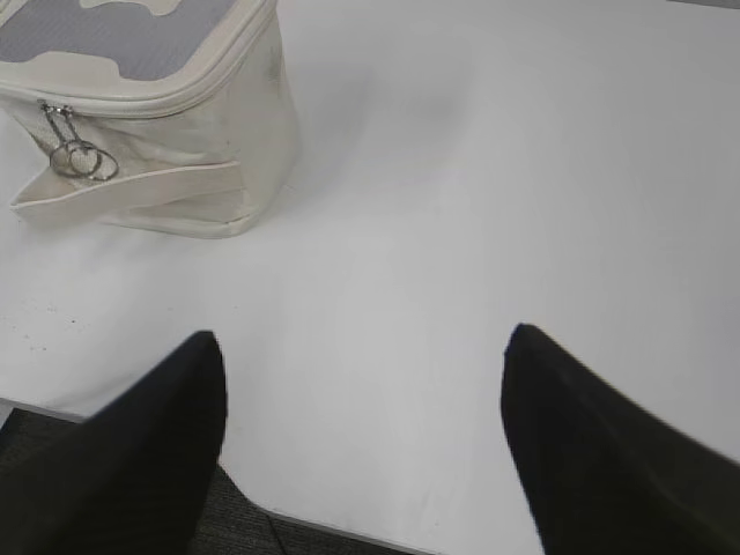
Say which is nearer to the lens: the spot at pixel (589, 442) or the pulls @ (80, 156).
The spot at pixel (589, 442).
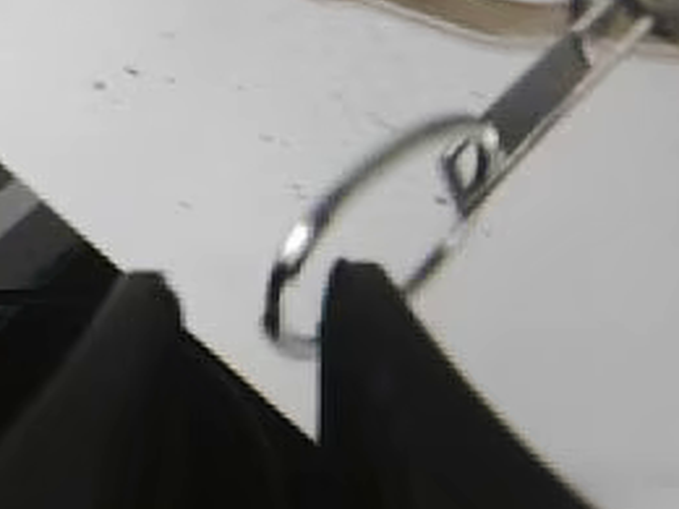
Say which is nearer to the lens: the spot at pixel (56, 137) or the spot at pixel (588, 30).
The spot at pixel (588, 30).
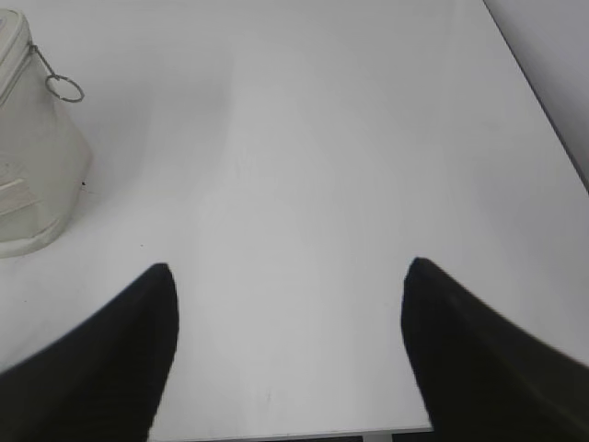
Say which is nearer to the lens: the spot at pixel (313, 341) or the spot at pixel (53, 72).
The spot at pixel (313, 341).
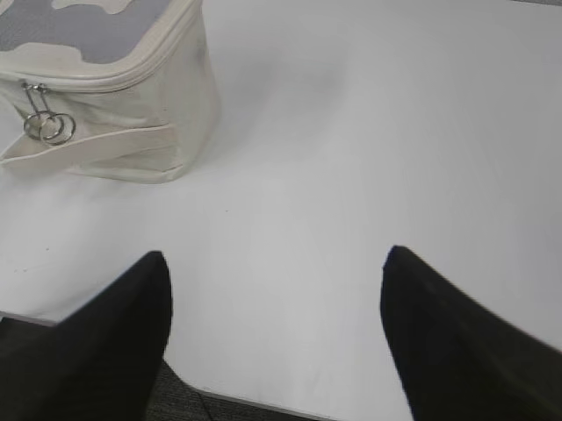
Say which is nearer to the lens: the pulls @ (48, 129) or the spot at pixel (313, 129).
The pulls @ (48, 129).
